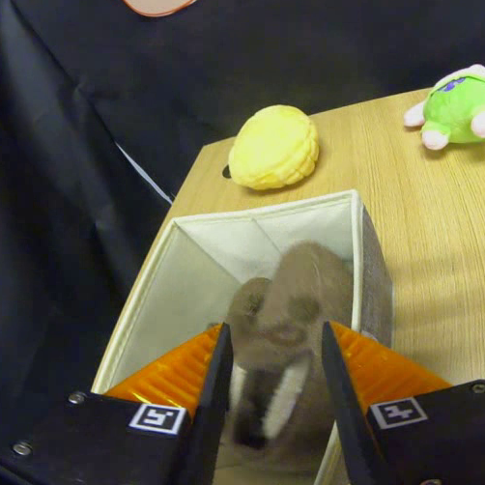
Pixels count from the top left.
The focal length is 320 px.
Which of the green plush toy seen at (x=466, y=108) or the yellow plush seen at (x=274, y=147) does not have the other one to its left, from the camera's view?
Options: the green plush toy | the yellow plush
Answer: the yellow plush
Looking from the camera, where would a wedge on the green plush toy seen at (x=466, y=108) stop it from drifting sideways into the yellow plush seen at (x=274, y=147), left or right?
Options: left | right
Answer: left
